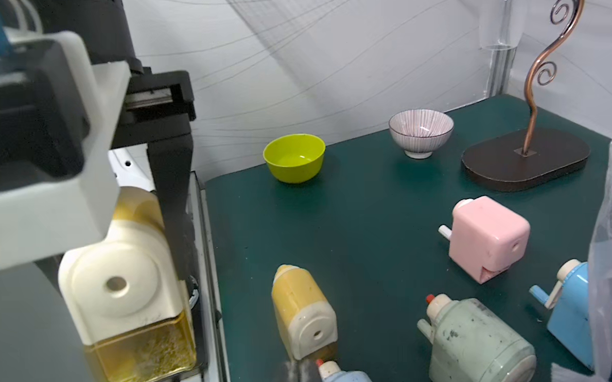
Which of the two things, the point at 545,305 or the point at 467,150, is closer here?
the point at 545,305

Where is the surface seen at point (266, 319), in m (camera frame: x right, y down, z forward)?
(-0.048, 0.144, 0.422)

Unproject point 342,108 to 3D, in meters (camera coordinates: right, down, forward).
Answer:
(0.077, -0.162, 0.730)

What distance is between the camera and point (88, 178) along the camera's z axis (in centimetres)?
9.3

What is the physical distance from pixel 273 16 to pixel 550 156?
0.53 m

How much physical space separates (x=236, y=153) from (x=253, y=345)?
39.4 cm

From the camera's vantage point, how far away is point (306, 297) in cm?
33.6

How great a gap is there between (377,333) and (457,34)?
0.62 metres

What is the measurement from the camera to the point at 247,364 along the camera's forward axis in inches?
14.93

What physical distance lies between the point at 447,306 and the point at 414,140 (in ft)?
1.16

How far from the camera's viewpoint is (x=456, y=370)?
1.000ft

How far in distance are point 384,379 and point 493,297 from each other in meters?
0.17

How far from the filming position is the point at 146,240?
155mm

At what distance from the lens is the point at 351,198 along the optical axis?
23.66 inches

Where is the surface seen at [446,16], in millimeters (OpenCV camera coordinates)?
(284, -331, 711)

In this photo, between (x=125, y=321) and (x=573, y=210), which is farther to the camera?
(x=573, y=210)

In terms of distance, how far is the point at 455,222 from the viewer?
43.7 centimetres

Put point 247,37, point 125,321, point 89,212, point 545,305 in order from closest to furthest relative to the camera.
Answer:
point 89,212, point 125,321, point 545,305, point 247,37

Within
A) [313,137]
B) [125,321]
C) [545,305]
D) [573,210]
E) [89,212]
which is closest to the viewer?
[89,212]

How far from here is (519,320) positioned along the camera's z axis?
39.9 centimetres

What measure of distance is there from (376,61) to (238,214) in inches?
15.68

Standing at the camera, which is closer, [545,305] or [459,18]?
[545,305]

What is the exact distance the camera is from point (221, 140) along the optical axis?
680 mm
